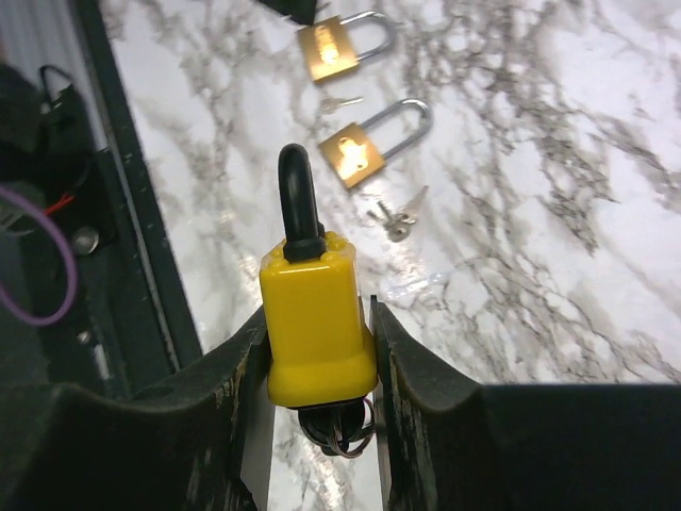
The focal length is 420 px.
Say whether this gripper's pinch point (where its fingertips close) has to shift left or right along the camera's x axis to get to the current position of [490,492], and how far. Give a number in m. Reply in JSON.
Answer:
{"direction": "right", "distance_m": 0.020}

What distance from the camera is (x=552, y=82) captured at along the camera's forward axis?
1.365ft

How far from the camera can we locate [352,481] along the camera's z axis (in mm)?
369

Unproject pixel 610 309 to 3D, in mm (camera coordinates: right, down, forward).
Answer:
(239, 46, 370)

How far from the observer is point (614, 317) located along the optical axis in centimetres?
36.8

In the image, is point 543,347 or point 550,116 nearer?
point 543,347

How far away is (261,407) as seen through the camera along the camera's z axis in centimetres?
10.6

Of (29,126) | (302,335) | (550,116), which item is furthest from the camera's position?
(550,116)

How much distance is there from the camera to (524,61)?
42.4cm

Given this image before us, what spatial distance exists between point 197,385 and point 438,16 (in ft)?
1.582

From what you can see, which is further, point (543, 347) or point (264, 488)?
point (543, 347)

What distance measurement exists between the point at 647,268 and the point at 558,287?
0.081 m

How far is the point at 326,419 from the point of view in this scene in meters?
0.111

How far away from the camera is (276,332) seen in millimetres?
100

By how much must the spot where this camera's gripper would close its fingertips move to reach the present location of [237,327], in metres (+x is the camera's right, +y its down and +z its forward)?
(-0.097, 0.048, 0.259)

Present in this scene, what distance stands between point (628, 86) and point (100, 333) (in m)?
0.582

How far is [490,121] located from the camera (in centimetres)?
41.6

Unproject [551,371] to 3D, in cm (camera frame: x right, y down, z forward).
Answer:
(18.4, 10.0, 36.6)

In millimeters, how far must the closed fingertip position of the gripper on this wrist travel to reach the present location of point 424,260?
263

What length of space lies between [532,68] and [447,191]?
0.515 ft

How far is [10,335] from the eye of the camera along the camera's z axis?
434 millimetres

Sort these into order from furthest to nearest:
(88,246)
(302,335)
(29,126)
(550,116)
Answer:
(88,246)
(550,116)
(29,126)
(302,335)

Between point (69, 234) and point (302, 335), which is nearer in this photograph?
point (302, 335)

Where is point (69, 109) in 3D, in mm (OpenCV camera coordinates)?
(-313, -170, 473)

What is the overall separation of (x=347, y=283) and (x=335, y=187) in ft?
1.089

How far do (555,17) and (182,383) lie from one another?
0.510 m

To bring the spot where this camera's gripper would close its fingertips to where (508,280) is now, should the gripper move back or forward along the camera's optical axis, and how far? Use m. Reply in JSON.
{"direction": "forward", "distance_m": 0.236}
